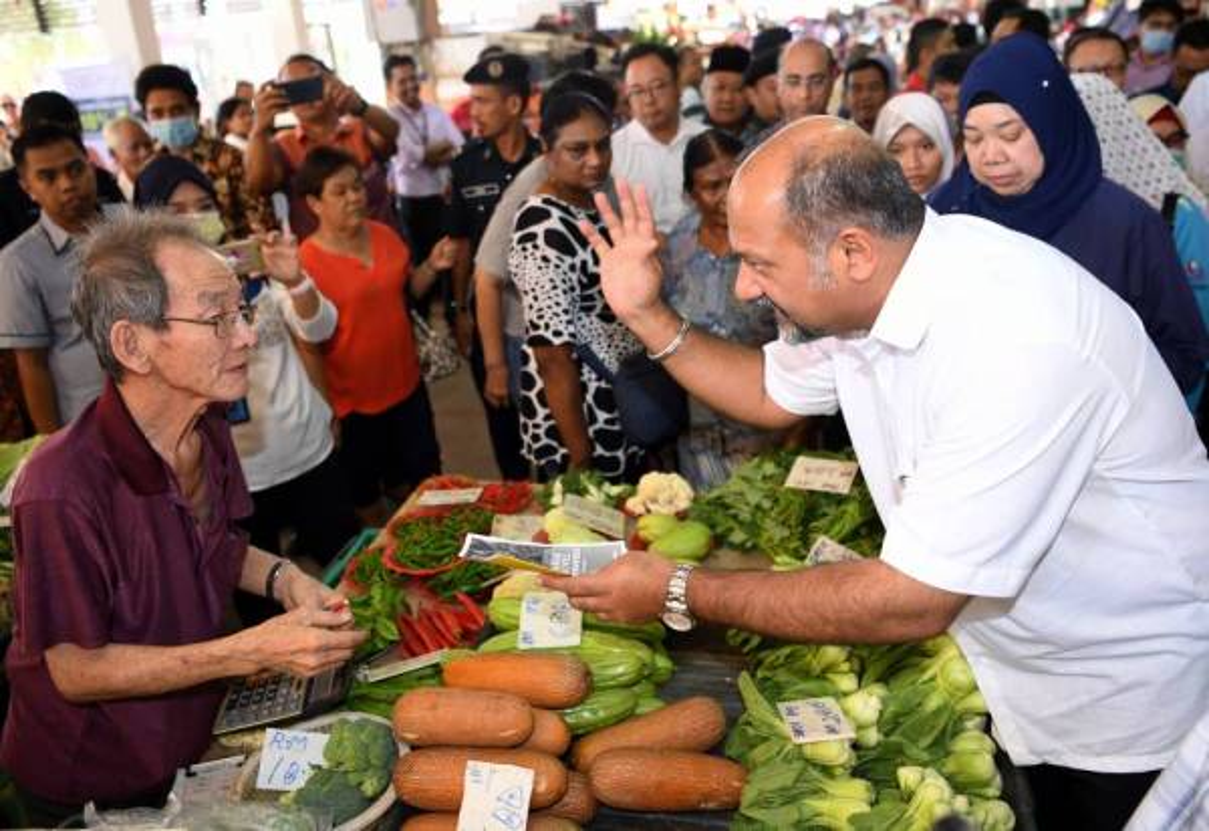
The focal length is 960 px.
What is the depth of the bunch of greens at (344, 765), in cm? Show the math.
Edges: (385, 721), (323, 821)
True size ≈ 22.2 cm
Size in pixels = √((385 - 323)² + (821 - 721)²) = 118 px
Distance from the camera = focal length × true size / size in pixels = 960 × 22.2 / 118 = 180.6 cm
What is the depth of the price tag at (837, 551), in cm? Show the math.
Edges: (806, 562), (863, 556)
True size ≈ 13.7 cm
Size in pixels = √((863 - 806)² + (562 - 556)²) = 57 px
Distance from the camera = focal length × true size / size in pixels = 960 × 13.7 / 57 = 230.7 cm
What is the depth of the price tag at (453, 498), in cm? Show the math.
Edges: (417, 499), (481, 495)
True size ≈ 20.1 cm
Size in pixels = √((481 - 417)² + (499 - 495)²) = 64 px
Distance from the camera = focal length × true size / size in pixels = 960 × 20.1 / 64 = 301.5 cm
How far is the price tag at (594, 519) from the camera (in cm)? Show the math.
Edges: (562, 500), (626, 530)
True size ≈ 20.1 cm
Size in pixels = √((626 - 562)² + (530 - 500)²) = 71 px
Distance from the camera = focal length × true size / size in pixels = 960 × 20.1 / 71 = 271.8 cm
